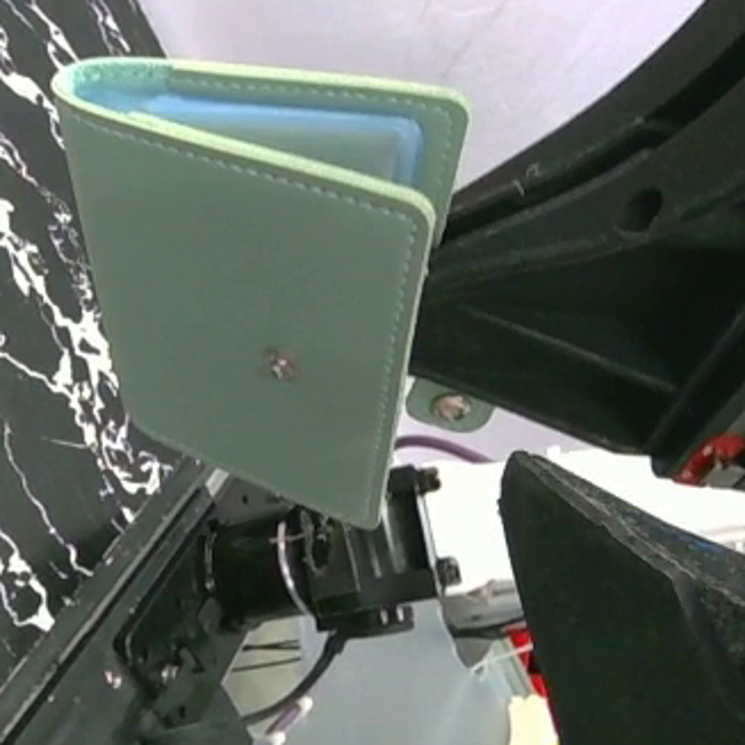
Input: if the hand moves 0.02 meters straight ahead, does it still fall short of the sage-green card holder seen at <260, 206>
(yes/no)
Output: yes
